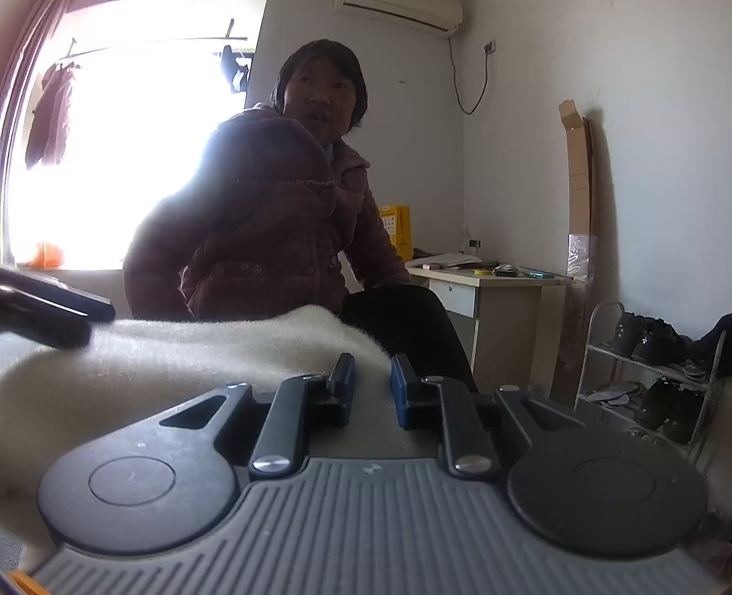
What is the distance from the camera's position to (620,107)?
3.200 ft

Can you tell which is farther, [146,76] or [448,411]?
[146,76]

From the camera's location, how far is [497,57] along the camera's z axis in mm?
1645

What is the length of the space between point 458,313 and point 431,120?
1369mm

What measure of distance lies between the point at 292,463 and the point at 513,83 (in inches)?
84.04

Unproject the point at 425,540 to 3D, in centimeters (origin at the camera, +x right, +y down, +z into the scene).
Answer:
(0.8, 3.8, 4.2)

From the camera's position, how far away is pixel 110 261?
1.692 meters

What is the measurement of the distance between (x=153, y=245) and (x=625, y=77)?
1.673m

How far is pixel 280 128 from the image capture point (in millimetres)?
567

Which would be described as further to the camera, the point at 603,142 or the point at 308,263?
the point at 603,142

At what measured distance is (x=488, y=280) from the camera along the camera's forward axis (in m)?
1.298

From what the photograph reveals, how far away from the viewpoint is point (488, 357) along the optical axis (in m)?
1.389

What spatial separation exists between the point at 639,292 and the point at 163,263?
4.815ft

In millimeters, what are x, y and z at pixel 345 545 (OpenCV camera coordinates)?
(-4, 38, 41)

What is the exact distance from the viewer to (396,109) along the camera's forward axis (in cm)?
194.7

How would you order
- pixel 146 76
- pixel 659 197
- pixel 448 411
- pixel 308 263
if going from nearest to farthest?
pixel 448 411, pixel 308 263, pixel 659 197, pixel 146 76

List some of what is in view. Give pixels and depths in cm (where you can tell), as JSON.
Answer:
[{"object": "person", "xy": [274, 220], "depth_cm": 58.0}, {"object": "shoe rack", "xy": [652, 371]}, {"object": "desk", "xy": [489, 293], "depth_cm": 133.0}, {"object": "garment", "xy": [182, 353]}]

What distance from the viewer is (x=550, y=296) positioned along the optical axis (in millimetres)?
1429
